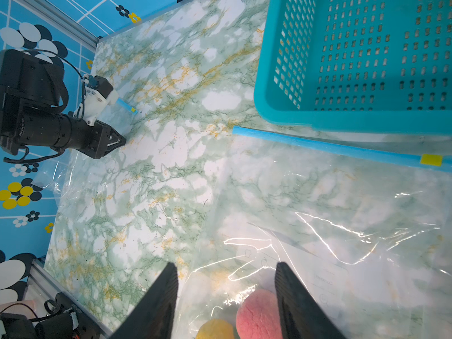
Must the jaws be moved left so they line up with the teal basket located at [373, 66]? (Y/N)

N

Along the gripper's axis, how far is the teal basket ahead of the jaws (centimetres)?

Approximately 20.9 cm.

What up/down adjustment of the end effector, in its own frame, centers it on the teal basket (centimetres)?

Just 8.6 cm up.

